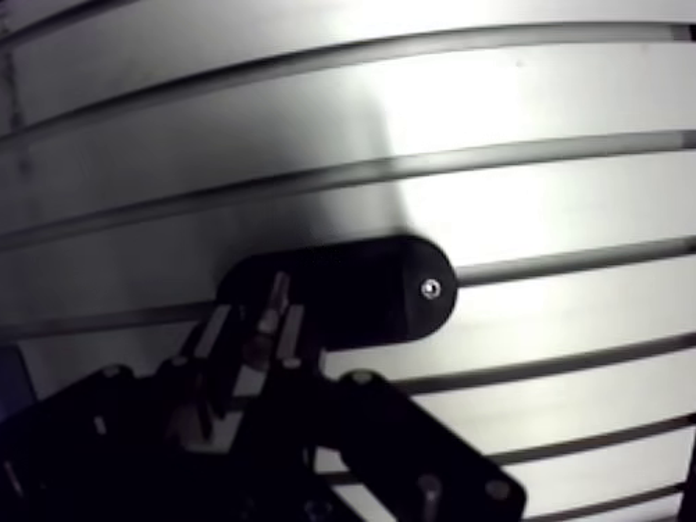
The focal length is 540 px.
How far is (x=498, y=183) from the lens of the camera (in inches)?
8.45

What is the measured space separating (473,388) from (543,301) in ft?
0.17

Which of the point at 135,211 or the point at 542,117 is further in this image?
the point at 135,211

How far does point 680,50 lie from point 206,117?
0.21m

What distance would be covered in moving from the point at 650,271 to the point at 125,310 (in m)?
0.25

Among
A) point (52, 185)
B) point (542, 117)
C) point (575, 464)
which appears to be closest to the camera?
point (542, 117)

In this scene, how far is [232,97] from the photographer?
8.36 inches

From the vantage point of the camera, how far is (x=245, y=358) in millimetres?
173

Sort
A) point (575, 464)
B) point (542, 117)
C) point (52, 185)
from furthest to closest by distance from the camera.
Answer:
point (575, 464)
point (52, 185)
point (542, 117)

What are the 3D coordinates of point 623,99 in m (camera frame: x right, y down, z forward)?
(0.118, -0.070, 0.199)

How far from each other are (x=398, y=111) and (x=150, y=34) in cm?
11.3

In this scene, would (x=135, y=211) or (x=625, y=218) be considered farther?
(x=135, y=211)

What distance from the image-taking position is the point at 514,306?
0.748ft

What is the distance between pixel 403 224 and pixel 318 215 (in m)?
0.04

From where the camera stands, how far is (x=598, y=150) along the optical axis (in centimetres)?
21.2

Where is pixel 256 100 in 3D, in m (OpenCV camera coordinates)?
(-0.038, -0.067, 0.212)

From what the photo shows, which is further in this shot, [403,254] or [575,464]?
[575,464]

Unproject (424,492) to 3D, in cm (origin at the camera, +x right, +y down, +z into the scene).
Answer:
(1.4, 4.3, 9.2)

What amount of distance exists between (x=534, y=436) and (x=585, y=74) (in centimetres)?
17.3

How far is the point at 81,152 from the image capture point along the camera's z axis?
0.730 ft

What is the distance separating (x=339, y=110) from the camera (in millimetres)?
211

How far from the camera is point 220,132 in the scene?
0.22 metres

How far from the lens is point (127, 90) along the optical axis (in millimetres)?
214
